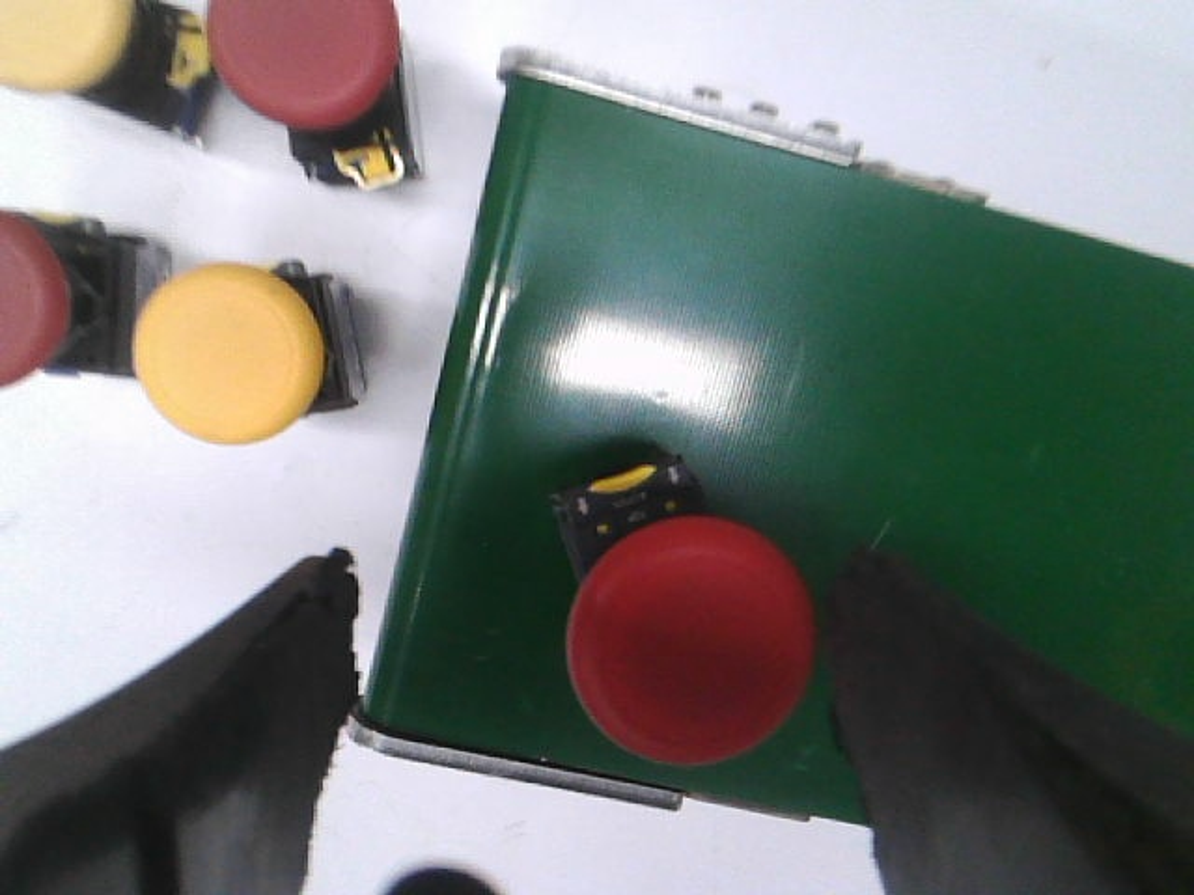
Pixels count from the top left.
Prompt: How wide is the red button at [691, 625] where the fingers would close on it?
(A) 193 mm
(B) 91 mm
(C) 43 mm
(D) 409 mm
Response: (C) 43 mm

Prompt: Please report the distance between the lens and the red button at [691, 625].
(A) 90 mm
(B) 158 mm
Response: (B) 158 mm

